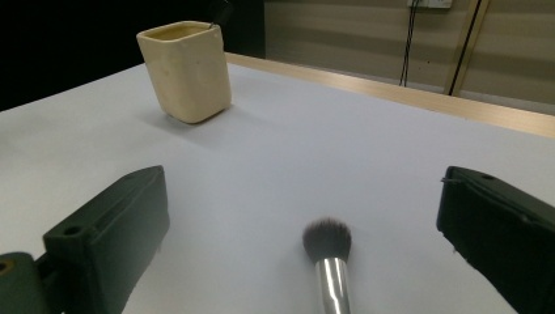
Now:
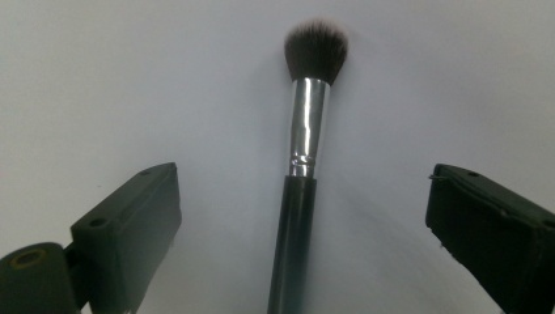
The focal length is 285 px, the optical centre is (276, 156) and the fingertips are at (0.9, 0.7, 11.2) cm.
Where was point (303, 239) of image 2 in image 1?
out of view
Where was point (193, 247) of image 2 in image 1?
out of view
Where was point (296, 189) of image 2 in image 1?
out of view
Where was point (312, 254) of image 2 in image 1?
out of view
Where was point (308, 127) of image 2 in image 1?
[335, 298]
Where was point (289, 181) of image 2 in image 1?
out of view
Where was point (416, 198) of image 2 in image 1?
out of view
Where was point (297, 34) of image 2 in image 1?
[313, 227]
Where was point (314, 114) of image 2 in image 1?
[340, 287]
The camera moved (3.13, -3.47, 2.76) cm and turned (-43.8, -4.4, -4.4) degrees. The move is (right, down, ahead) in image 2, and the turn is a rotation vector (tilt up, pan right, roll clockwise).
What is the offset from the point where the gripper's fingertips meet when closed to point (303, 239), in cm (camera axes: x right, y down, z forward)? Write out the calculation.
Match in image 1: out of view, so can't triangulate
Depth: about 13.8 cm
Right of the camera = (x - centre x) * depth / focal length = (303 - 276) * 13.8 / 285 = 1.3 cm
Down from the camera = (y - centre y) * depth / focal length = (239 - 156) * 13.8 / 285 = 4.0 cm
Offset = (right, down, depth) - fingertips = (1.3, 4.0, 13.8) - (0.9, 0.7, 11.2) = (0.4, 3.3, 2.6) cm
If I closed now, would that point be between the fingertips? no
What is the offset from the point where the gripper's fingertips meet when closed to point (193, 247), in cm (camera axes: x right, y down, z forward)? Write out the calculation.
Match in image 1: out of view, so can't triangulate
Depth: about 15.7 cm
Right of the camera = (x - centre x) * depth / focal length = (193 - 276) * 15.7 / 285 = -4.6 cm
Down from the camera = (y - centre y) * depth / focal length = (247 - 156) * 15.7 / 285 = 5.0 cm
Offset = (right, down, depth) - fingertips = (-4.6, 5.0, 15.7) - (0.9, 0.7, 11.2) = (-5.5, 4.3, 4.5) cm
If I closed now, would that point be between the fingertips? no
